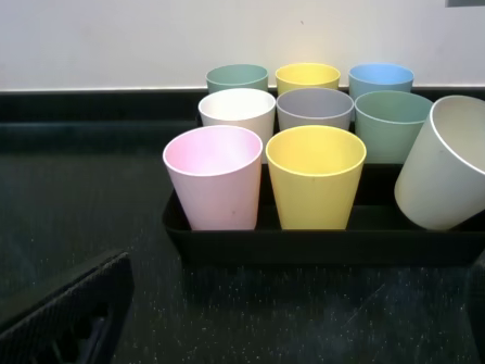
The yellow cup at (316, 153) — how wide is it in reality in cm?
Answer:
about 6.4 centimetres
